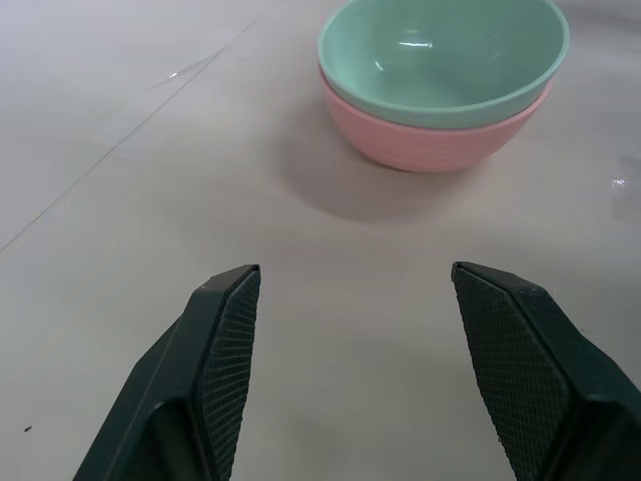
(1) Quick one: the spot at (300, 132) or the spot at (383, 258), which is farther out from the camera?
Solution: the spot at (300, 132)
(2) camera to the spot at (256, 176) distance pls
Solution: ~260 mm
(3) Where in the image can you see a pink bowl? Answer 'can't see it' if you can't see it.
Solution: (431, 143)
